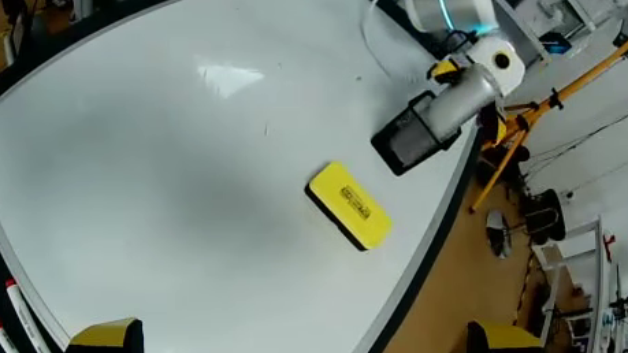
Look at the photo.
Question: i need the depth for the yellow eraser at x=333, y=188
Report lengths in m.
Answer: roughly 0.331 m

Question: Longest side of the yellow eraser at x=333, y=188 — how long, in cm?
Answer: roughly 10.9 cm

